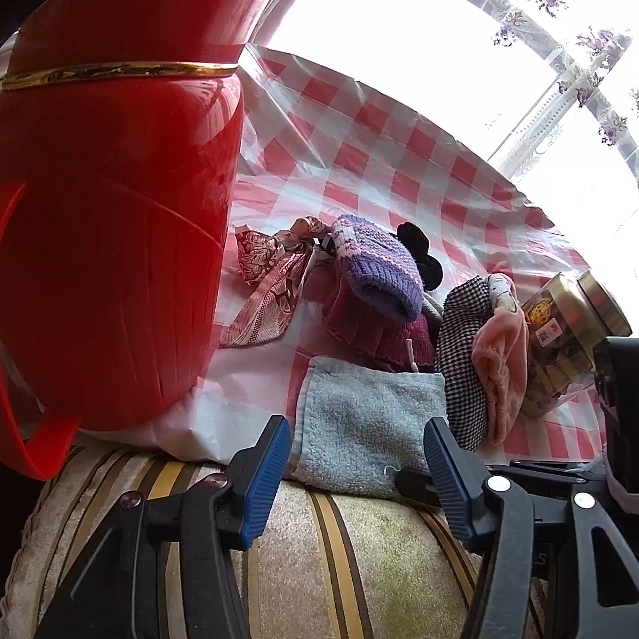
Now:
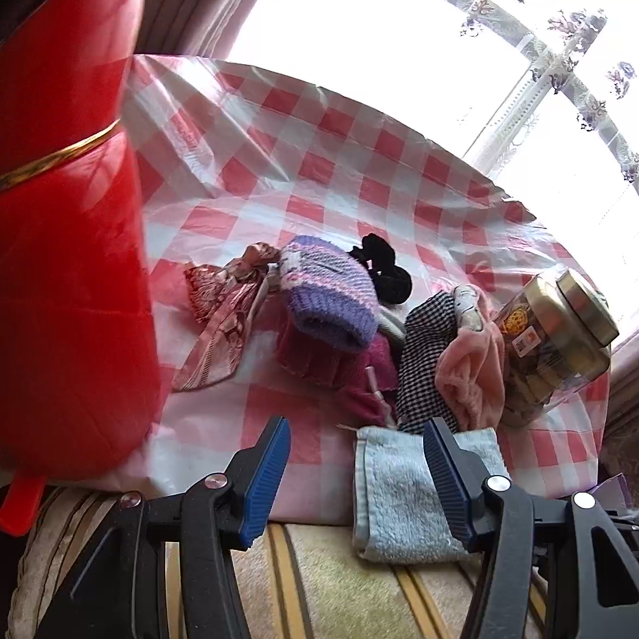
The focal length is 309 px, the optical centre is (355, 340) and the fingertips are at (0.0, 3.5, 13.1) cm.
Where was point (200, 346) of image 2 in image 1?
[250, 306]
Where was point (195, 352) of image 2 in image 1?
[245, 311]
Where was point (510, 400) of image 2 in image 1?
[530, 389]
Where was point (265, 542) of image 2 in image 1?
[308, 499]
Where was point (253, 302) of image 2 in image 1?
[303, 269]
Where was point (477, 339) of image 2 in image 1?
[512, 319]
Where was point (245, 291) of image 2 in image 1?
[295, 259]
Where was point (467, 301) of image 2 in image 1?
[502, 286]
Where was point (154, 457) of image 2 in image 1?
[198, 411]
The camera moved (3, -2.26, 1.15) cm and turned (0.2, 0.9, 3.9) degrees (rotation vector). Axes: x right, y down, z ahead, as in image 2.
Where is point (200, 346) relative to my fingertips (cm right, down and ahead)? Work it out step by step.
Same point in image 1: (250, 306)
Lens distortion: too large to triangulate
Estimated depth ≈ 19.8 cm
Right of the camera ≈ -10.9 cm
Down from the camera ≈ 0.4 cm
From the fingertips = (right, down, depth) - fingertips = (-10.9, 0.4, 19.8) - (0.0, 3.5, 13.1) = (-10.9, -3.1, 6.7) cm
Between the fingers? no
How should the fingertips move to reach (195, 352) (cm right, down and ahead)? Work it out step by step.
Same point in image 1: (245, 311)
Lens distortion: too large to triangulate
Estimated depth ≈ 19.5 cm
Right of the camera ≈ -11.1 cm
Down from the camera ≈ 0.8 cm
From the fingertips = (right, down, depth) - fingertips = (-11.1, 0.8, 19.5) - (0.0, 3.5, 13.1) = (-11.1, -2.7, 6.4) cm
Between the fingers? no
